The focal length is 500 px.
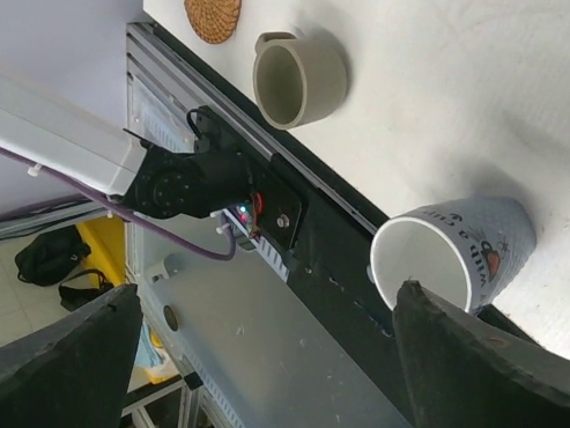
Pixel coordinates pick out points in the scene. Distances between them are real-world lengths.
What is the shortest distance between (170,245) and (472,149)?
55.1 cm

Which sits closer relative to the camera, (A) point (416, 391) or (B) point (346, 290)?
(A) point (416, 391)

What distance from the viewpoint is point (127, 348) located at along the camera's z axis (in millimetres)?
132

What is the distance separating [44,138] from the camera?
0.398 metres

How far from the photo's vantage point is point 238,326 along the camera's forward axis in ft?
2.221

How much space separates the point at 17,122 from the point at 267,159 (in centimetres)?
23.4

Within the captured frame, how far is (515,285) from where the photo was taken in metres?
0.330

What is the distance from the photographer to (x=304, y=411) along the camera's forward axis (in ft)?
1.960

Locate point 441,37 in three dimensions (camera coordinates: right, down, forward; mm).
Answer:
(100, -113, 327)

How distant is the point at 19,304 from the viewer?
3.022m

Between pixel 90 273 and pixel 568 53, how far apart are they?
3.120m

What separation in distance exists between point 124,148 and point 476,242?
314 millimetres

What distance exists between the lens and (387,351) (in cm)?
44.6

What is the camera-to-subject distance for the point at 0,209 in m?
0.754

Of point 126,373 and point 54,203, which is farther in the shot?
point 54,203

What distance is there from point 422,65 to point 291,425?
0.479 meters

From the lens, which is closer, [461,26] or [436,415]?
[436,415]

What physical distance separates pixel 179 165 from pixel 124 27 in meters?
0.333

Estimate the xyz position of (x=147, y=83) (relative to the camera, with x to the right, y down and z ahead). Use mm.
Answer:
(-193, -181, 698)

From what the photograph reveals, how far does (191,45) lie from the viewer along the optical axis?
0.573 meters

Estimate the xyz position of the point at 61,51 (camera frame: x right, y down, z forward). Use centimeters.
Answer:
(-30.3, -22.0, 67.3)

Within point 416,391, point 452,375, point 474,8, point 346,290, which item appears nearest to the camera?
point 452,375

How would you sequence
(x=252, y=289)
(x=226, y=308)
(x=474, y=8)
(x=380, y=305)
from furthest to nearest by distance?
(x=226, y=308) > (x=252, y=289) > (x=380, y=305) > (x=474, y=8)
